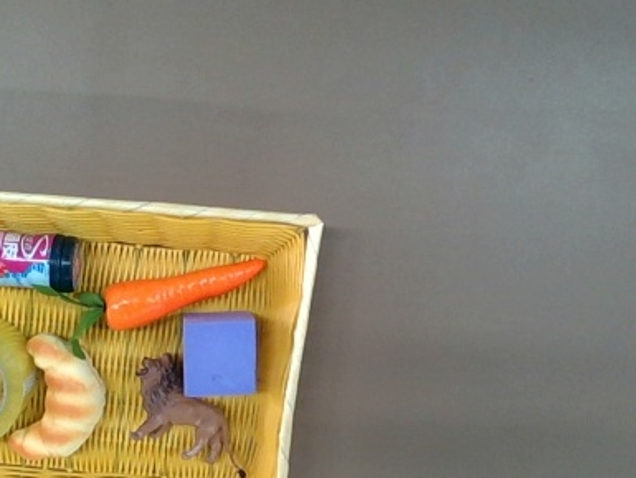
Q: Tell me the distance from the viewpoint to the small can.
A: The small can lies at roughly 515 mm from the camera.
Q: The purple cube — how wide is it in reality?
A: The purple cube is roughly 58 mm across.
Q: Can you tell how far the toy carrot is from the camera?
A: The z-distance from the camera to the toy carrot is 539 mm.
Q: If you measured straight from the purple cube at (218, 339) to the small can at (10, 257) with a ruler, what would you get?
A: Measured point to point, the purple cube at (218, 339) and the small can at (10, 257) are 181 mm apart.
Q: From where this photo was taken, how far away is the purple cube?
A: The distance from the camera to the purple cube comes out to 523 mm.
